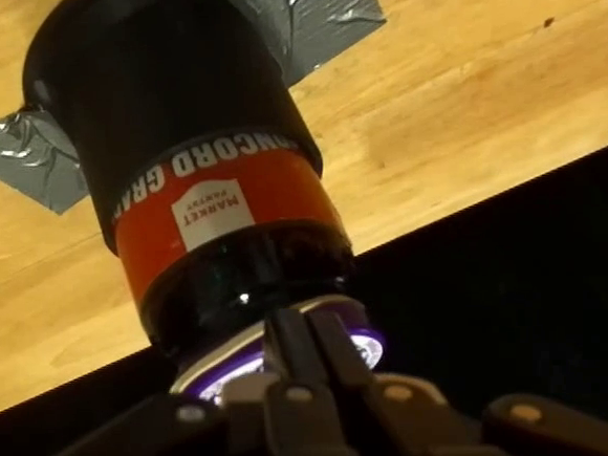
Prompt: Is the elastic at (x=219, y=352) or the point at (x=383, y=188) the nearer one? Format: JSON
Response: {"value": "elastic at (x=219, y=352)"}

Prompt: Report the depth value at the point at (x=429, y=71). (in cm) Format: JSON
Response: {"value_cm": 37.7}

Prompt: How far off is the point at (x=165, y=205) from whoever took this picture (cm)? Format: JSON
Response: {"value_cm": 22.7}

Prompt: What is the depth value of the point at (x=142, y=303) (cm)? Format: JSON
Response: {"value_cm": 22.6}

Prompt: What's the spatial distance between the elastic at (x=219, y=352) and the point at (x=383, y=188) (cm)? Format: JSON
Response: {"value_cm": 26.5}

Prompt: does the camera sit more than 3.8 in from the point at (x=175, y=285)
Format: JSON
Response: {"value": true}

